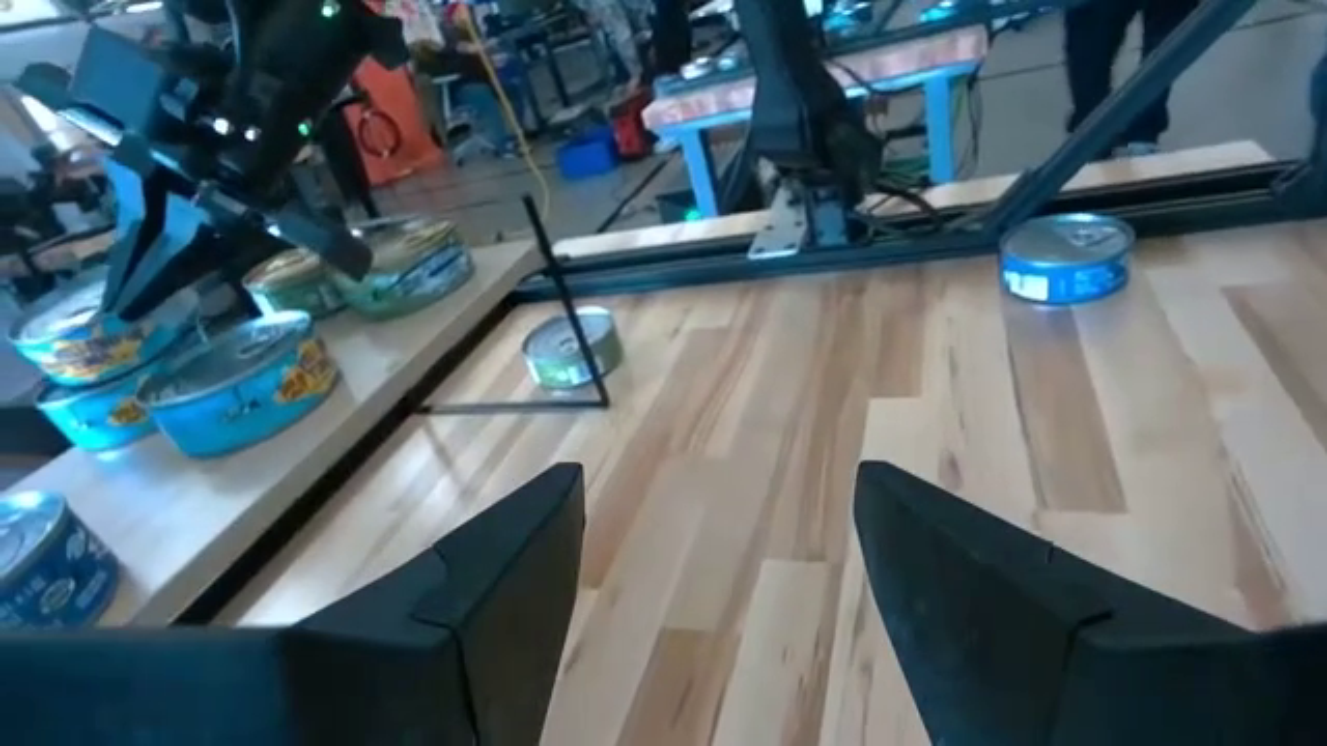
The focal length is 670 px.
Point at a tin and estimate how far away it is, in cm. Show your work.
Position in the image: (421, 268)
Edges: (340, 291), (457, 233)
Size in the image = √((457 − 340)² + (291 − 233)²) = 131 px
Real size ≈ 8.0 cm
Distance = focal length × real size ÷ size in the image = 670 × 8.0 ÷ 131 = 40.9 cm
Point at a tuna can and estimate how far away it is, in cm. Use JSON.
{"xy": [233, 390], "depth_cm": 30.2}
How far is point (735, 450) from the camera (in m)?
0.451
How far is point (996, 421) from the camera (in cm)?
40.5
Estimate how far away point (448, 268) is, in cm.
41.3
